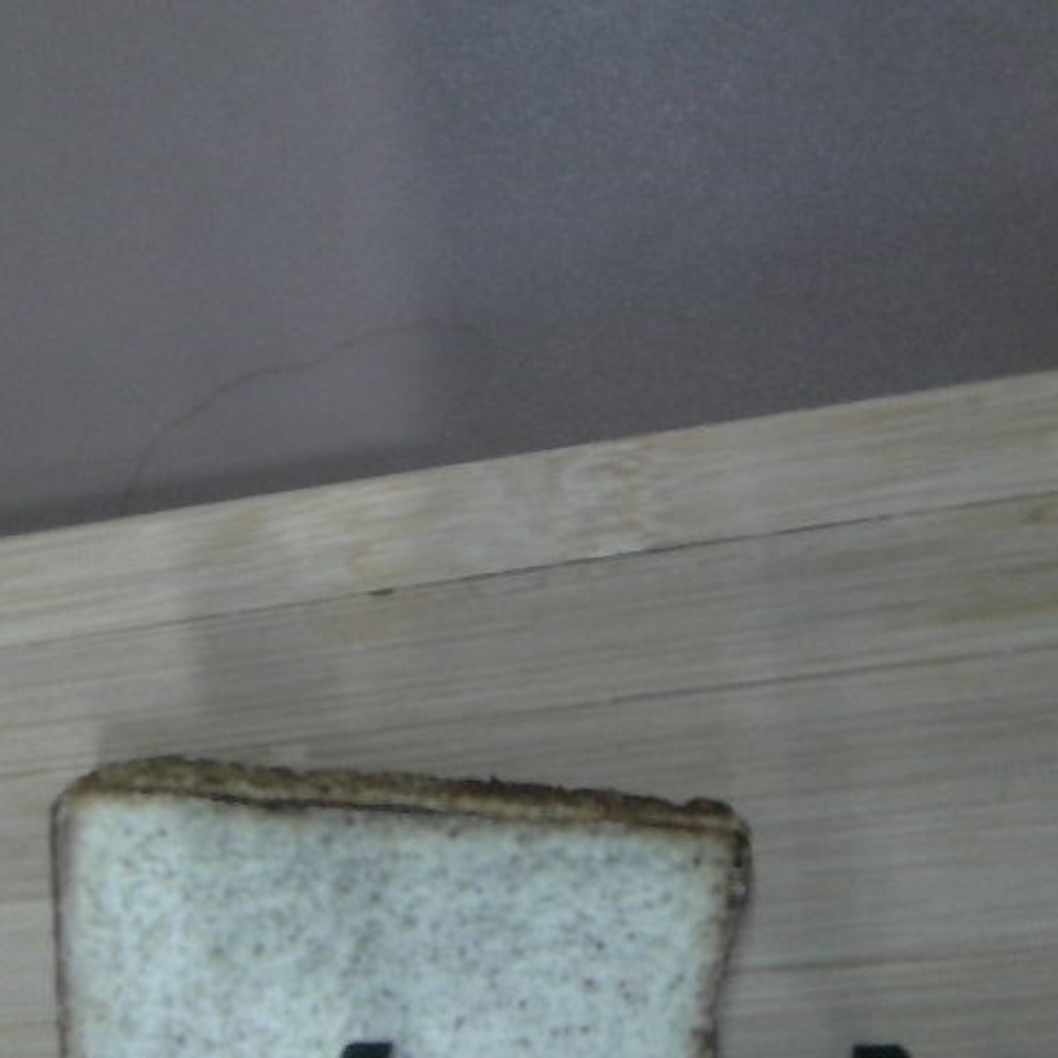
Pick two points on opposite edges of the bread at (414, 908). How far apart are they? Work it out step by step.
Actual span ≈ 10.7 cm
Edges: (58, 908), (737, 908)
Apparent span = 737 − 58 = 679 px
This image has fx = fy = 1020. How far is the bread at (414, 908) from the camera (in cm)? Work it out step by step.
Distance from the camera = focal length × actual span / apparent span = 1020 × 10.7 / 679 = 16.1 cm
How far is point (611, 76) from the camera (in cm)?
18.0
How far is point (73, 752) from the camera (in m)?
0.180
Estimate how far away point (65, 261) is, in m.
0.200
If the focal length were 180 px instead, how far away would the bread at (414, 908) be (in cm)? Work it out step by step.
Distance from the camera = focal length × actual span / apparent span = 180 × 10.7 / 679 = 2.8 cm
